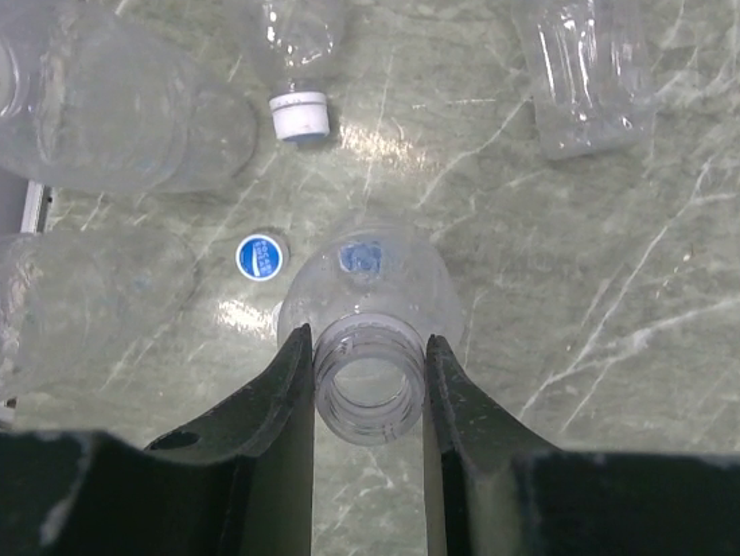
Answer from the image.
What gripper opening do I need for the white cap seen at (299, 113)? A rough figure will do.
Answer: 29 millimeters
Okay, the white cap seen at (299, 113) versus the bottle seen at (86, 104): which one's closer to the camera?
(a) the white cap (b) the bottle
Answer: b
